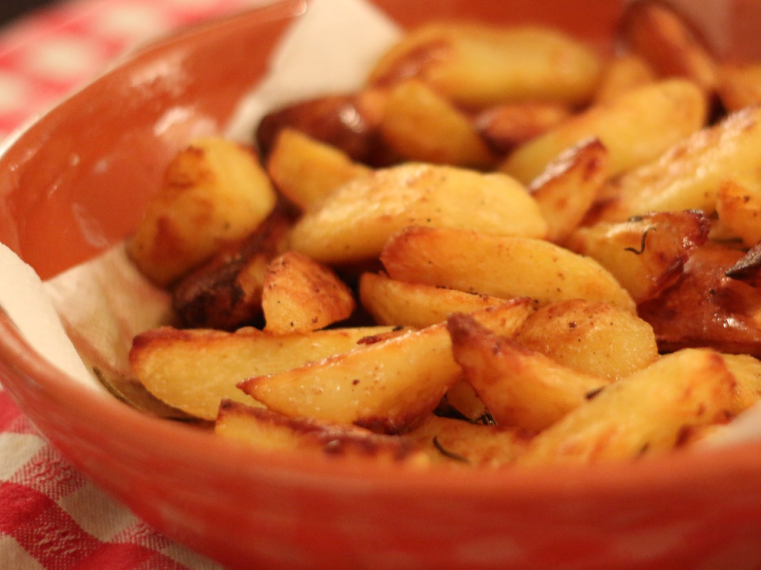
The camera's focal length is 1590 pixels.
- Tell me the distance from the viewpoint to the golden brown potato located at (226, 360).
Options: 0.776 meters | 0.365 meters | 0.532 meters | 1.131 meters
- 0.365 meters
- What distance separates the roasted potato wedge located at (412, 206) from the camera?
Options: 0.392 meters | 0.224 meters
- 0.392 meters
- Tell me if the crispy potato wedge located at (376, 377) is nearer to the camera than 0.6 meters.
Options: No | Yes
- Yes
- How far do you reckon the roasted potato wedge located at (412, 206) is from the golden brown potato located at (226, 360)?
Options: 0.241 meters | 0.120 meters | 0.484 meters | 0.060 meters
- 0.060 meters
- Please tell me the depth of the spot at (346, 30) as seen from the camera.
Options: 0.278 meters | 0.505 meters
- 0.505 meters
